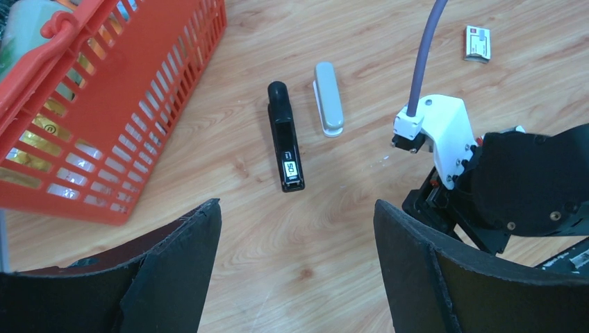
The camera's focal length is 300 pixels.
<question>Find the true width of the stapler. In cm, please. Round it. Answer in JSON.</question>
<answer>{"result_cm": 3}</answer>
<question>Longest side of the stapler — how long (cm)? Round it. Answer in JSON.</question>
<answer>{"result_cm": 15}</answer>
